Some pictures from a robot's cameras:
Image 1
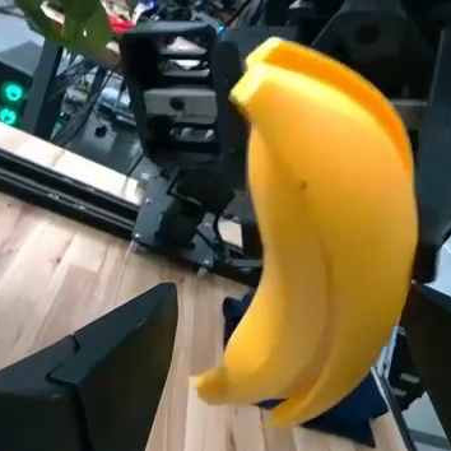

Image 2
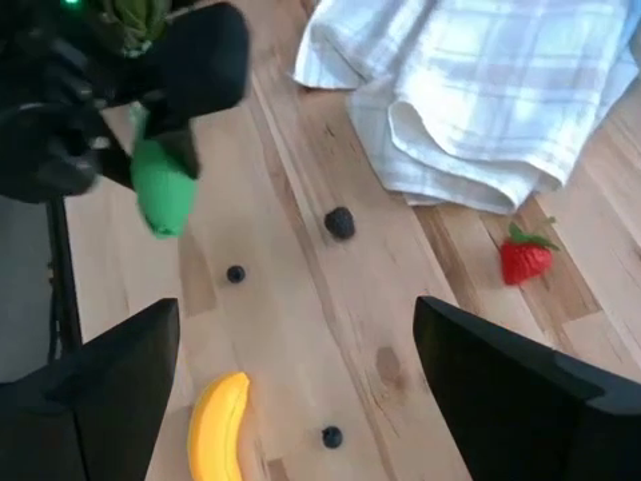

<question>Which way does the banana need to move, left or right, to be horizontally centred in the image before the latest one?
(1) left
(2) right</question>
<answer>1</answer>
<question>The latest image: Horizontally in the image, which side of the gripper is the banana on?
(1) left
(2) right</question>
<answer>1</answer>
